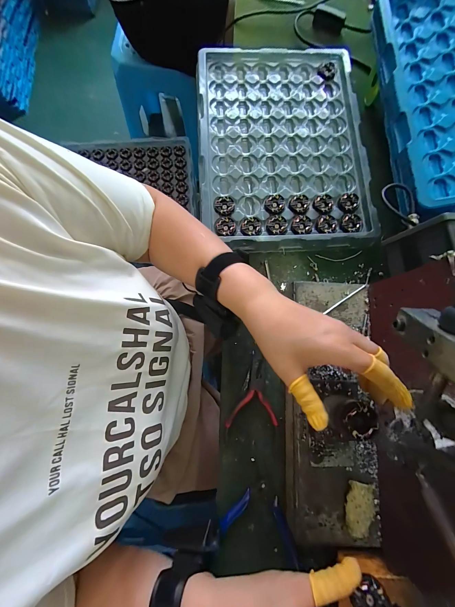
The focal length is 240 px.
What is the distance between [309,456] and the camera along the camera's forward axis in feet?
0.889

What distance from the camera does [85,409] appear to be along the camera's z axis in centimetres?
20.6

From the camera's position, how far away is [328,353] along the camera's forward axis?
205mm

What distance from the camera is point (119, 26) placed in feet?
2.552

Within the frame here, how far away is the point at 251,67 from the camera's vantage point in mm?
442

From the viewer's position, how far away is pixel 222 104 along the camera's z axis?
0.432 m

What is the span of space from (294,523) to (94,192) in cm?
39.6

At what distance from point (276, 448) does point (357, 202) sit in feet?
1.259

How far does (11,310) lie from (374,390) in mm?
302

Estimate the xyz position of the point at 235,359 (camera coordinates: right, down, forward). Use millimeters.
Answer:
(12, 80, 347)

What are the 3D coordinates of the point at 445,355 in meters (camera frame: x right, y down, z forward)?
(0.112, 0.026, 0.125)

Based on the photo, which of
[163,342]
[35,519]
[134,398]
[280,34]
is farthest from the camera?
[280,34]

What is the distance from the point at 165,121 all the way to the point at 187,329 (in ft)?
5.533

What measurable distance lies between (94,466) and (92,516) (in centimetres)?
3.7

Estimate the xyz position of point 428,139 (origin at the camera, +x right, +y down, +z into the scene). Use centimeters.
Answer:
(28.5, -23.3, 34.6)

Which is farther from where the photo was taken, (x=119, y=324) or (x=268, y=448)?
(x=268, y=448)

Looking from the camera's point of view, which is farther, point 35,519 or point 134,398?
point 134,398

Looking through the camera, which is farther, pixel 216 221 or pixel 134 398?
pixel 216 221

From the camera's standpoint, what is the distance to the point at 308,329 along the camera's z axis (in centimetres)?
21.5

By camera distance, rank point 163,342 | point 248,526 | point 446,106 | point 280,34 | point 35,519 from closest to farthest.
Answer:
1. point 35,519
2. point 163,342
3. point 248,526
4. point 446,106
5. point 280,34

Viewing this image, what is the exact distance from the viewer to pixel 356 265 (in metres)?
0.381

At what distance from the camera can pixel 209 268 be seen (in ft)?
0.875

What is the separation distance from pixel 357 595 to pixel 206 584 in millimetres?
136
